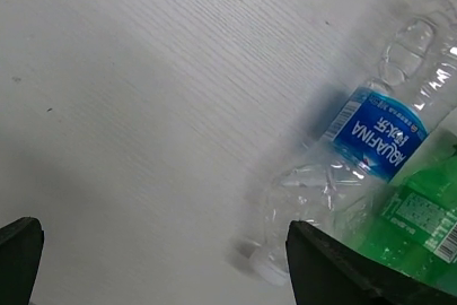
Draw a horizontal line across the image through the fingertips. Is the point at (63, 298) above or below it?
Below.
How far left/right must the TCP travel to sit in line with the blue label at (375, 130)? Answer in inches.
5.2 in right.
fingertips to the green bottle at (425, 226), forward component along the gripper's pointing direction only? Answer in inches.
Approximately 3.5 in.
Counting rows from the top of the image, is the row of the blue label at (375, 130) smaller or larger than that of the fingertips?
Smaller.
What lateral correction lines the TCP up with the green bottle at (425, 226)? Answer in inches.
7.1 in right.
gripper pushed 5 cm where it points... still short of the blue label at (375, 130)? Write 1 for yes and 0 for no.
1
